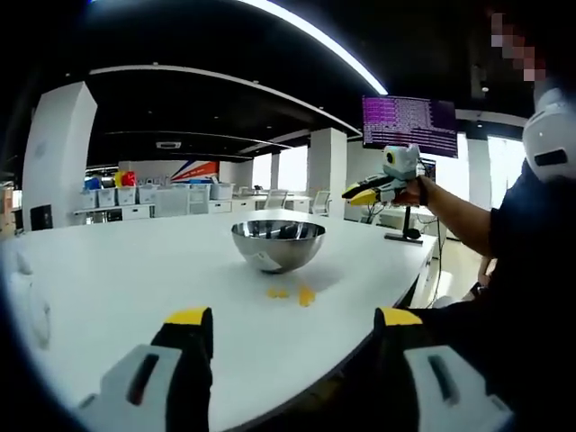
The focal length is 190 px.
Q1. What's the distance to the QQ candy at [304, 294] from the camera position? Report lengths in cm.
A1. About 30.0 cm

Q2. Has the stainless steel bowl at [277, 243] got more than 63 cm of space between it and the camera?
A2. No

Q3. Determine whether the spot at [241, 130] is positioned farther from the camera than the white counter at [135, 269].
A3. Yes

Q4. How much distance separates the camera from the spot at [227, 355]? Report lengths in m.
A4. About 0.156 m

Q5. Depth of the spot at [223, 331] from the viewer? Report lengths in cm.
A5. About 19.6 cm

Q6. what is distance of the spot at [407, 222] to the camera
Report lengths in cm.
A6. About 106.4 cm

